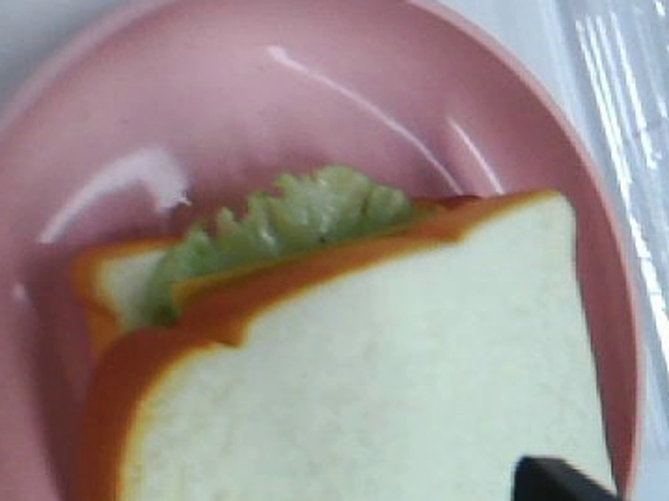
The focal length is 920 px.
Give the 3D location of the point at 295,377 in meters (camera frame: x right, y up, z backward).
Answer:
(-0.008, -0.027, -0.194)

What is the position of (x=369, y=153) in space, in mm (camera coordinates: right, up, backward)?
(10, 27, -260)

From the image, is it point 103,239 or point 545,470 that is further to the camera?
point 103,239

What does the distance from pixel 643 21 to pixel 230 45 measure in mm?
166

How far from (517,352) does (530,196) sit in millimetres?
38

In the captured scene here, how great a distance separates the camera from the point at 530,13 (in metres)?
0.30

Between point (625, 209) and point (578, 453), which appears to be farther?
point (625, 209)

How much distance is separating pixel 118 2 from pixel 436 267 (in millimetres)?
102

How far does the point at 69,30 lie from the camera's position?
0.721ft

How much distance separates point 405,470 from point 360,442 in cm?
1.4

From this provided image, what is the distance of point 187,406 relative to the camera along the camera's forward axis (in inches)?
7.16

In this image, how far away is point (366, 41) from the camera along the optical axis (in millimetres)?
247

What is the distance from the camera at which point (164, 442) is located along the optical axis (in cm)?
18.0

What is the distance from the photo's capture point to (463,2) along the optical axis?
0.29 meters

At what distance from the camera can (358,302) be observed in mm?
202

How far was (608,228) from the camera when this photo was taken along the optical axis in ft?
0.90

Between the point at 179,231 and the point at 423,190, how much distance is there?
75 millimetres

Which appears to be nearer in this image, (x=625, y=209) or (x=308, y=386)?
(x=308, y=386)

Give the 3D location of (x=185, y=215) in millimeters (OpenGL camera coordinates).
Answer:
(-38, 9, -231)

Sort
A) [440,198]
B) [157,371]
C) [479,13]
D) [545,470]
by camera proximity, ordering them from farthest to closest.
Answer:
[479,13] > [440,198] > [157,371] > [545,470]

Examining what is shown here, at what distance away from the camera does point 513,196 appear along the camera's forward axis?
233 mm

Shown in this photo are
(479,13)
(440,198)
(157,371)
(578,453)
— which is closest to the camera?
(157,371)

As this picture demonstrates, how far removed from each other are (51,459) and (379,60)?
134mm
